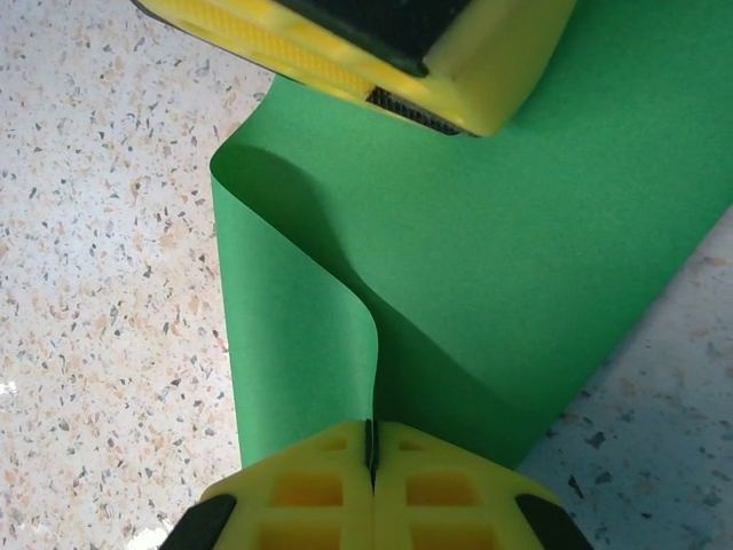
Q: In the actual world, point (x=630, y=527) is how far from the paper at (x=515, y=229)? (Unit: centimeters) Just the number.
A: 5.9
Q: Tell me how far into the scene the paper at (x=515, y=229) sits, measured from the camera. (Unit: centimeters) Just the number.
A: 8.8
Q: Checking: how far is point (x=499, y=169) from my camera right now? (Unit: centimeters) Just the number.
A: 9.0
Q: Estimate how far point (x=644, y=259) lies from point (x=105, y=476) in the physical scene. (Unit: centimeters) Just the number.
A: 15.2
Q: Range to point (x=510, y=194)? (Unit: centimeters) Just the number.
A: 8.9
